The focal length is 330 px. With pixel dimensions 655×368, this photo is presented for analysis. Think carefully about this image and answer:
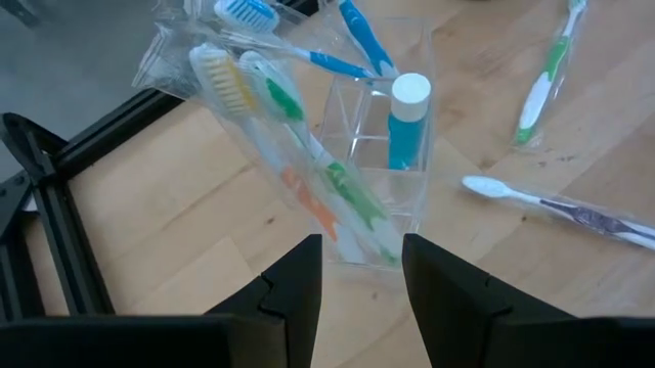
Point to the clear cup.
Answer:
(384, 163)

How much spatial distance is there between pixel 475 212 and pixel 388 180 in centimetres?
7.1

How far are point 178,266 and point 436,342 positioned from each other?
0.251 meters

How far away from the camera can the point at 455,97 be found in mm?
295

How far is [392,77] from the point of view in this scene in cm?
24.4

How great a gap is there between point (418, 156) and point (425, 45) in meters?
0.135

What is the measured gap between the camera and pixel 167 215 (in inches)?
11.75

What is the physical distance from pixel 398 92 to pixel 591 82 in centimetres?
20.3

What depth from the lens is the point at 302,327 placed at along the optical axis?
73 millimetres

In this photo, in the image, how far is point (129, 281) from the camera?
0.917 feet

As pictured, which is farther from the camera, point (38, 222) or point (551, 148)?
point (38, 222)

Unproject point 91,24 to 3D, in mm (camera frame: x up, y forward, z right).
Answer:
(912, 1830, -1331)

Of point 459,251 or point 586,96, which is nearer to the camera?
point 459,251

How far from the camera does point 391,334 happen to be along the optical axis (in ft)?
0.756

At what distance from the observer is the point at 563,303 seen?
8.65 inches

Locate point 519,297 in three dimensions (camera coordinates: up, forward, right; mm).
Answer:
(-22, 64, 37)

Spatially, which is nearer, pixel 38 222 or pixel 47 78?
pixel 38 222

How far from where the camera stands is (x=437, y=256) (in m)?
0.086
